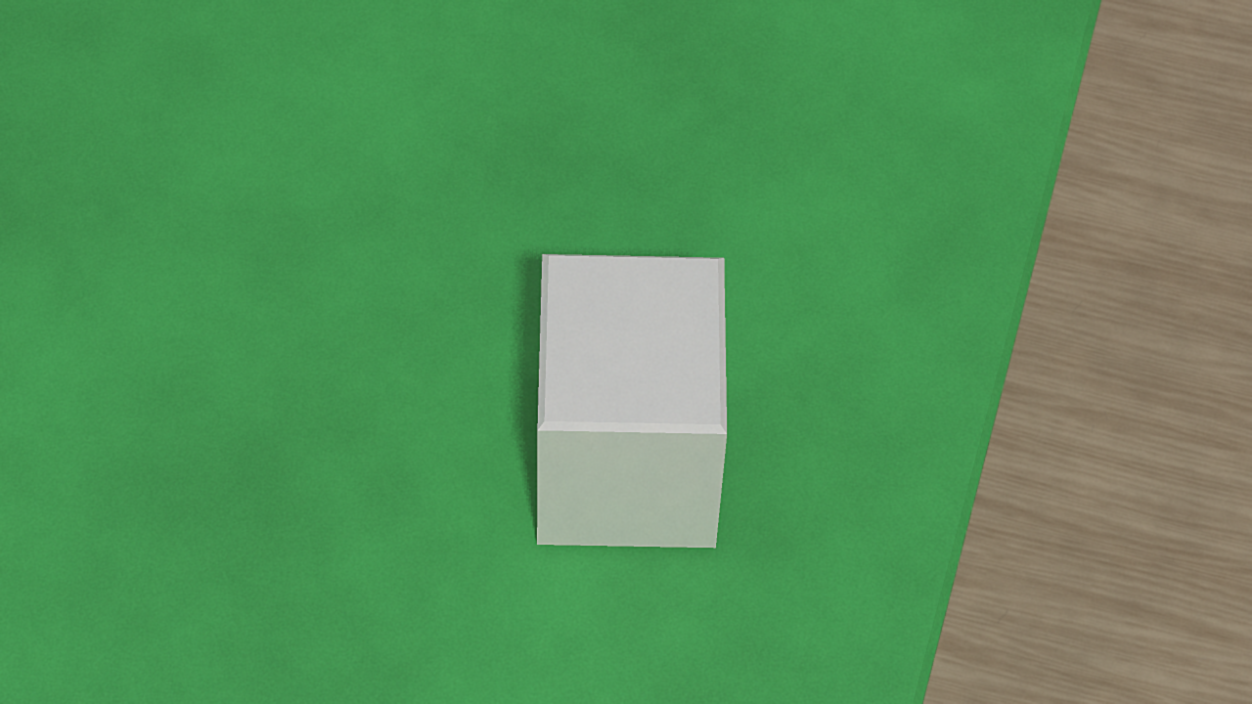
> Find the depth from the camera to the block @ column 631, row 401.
roughly 628 mm
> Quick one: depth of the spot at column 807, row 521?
roughly 671 mm
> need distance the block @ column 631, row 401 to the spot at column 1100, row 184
roughly 1036 mm
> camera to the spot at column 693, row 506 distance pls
roughly 650 mm
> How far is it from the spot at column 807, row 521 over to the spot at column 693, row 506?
roughly 34 mm
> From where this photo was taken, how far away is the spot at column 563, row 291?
roughly 644 mm
